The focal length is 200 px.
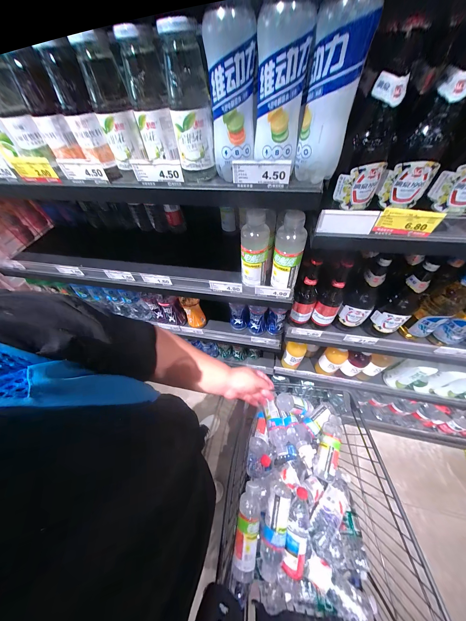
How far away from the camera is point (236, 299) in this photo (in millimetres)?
574

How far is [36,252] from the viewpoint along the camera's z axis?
2.482ft

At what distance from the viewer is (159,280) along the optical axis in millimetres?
587

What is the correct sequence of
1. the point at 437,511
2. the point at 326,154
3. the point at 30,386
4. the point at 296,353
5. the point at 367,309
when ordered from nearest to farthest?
the point at 30,386, the point at 326,154, the point at 367,309, the point at 296,353, the point at 437,511

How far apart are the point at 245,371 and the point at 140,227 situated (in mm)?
719

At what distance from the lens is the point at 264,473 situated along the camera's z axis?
2.488ft

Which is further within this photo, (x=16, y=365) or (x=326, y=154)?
(x=326, y=154)

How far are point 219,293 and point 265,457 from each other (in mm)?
612

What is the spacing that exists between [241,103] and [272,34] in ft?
0.21

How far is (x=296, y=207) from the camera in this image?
0.37 m

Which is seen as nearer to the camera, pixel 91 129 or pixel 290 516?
pixel 91 129

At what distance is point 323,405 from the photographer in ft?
2.68

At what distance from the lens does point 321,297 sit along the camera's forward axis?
0.56m

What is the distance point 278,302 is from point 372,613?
0.87 meters

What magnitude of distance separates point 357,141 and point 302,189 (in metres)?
0.09

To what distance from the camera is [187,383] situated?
46.6 centimetres

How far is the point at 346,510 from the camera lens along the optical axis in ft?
2.11

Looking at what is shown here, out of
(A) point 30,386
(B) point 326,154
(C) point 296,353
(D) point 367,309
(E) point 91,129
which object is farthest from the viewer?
(C) point 296,353

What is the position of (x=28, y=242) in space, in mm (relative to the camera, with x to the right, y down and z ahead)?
(-837, -278, 814)

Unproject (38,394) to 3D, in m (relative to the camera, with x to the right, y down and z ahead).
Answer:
(-0.181, 0.078, 0.185)

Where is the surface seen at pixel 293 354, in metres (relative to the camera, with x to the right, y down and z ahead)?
(0.249, 0.183, 0.825)

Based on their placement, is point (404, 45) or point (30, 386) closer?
point (30, 386)

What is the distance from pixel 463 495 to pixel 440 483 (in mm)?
101
